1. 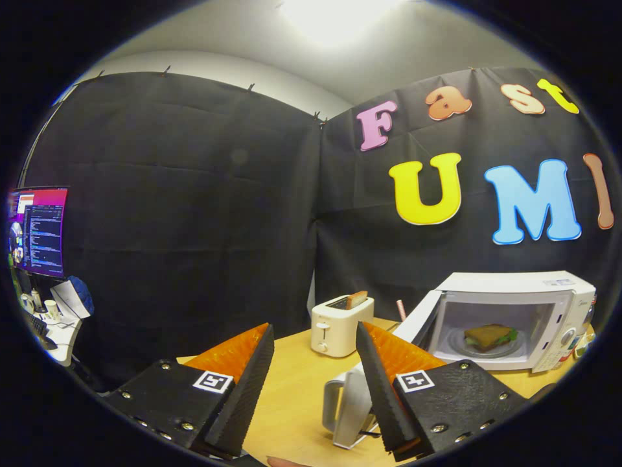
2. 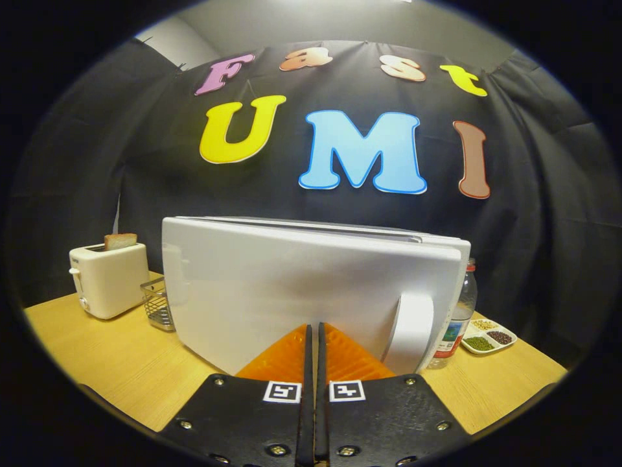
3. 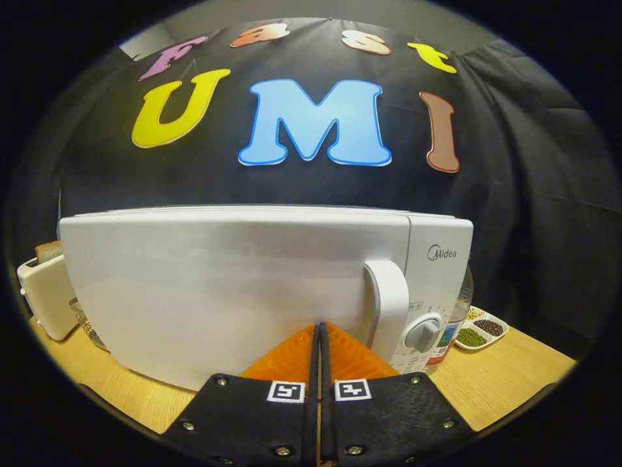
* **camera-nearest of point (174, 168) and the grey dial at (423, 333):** the grey dial at (423, 333)
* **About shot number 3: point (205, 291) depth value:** 4.7 inches
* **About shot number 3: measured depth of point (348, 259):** 5.0 inches
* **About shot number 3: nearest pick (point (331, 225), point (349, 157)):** point (331, 225)
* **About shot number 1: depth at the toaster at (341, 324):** 18.3 inches
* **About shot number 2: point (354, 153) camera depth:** 20.7 inches
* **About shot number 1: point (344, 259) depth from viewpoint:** 37.9 inches
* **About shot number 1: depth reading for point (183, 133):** 28.2 inches
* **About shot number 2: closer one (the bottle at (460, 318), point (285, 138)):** the bottle at (460, 318)
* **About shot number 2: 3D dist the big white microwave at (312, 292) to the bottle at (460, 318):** 9.3 inches
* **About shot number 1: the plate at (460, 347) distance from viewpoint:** 13.6 inches
